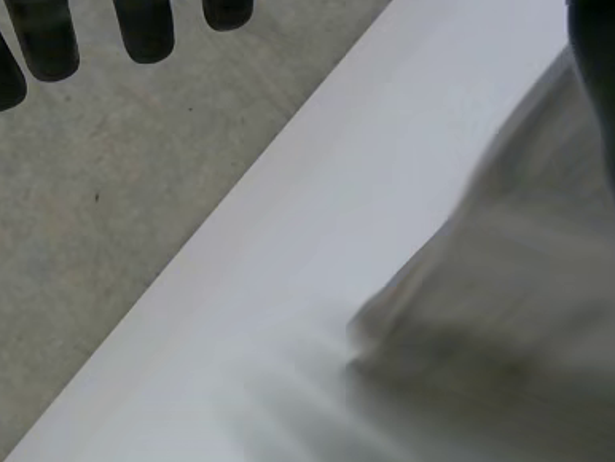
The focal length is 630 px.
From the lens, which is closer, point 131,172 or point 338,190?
point 338,190

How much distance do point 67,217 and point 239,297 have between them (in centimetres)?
24.3

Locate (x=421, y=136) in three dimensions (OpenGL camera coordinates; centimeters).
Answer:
(7.5, 6.3, -42.9)

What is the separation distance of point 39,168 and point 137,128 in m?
0.104

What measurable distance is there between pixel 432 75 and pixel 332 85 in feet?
0.621

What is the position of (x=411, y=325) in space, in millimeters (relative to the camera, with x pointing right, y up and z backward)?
(49, -45, -302)

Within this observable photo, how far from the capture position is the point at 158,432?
399mm

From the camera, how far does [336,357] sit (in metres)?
0.325

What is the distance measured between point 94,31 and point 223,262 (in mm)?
262

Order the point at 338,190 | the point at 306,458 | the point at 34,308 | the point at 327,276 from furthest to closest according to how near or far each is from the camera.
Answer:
the point at 34,308 → the point at 338,190 → the point at 327,276 → the point at 306,458

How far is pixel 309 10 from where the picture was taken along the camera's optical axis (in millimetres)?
686

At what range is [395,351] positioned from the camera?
0.976ft

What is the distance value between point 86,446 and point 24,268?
20.6 centimetres

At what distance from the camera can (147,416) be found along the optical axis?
427mm

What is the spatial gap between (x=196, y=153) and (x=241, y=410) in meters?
0.358

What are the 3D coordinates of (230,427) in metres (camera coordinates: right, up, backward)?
(-0.044, -0.111, -0.346)

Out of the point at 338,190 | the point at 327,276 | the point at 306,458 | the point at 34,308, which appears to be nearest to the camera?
the point at 306,458

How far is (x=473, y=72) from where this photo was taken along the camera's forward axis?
0.440 meters

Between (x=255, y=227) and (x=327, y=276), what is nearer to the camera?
(x=327, y=276)

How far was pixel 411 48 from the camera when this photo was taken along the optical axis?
561mm

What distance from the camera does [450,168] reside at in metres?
0.374

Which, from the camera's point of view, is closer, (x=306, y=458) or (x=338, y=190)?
(x=306, y=458)

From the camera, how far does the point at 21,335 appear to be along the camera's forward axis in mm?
591
